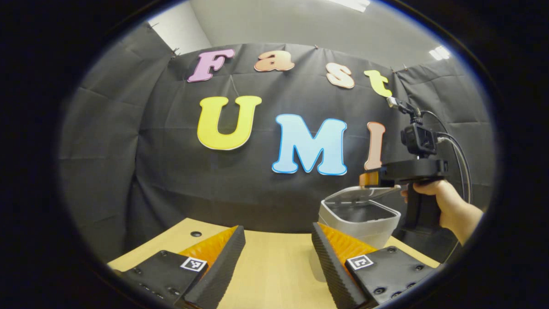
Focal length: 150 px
- measured distance the spot at pixel (339, 151) to the spot at pixel (261, 111) (mm): 482
- the spot at pixel (339, 151) camera range (mm): 737
- depth to the spot at pixel (261, 111) (mm): 746
- depth of the spot at pixel (203, 157) (mm): 710
- point-to-point distance the spot at pixel (276, 151)–the spot at pixel (323, 193) (mm): 360
- depth of the spot at pixel (323, 193) (mm): 735
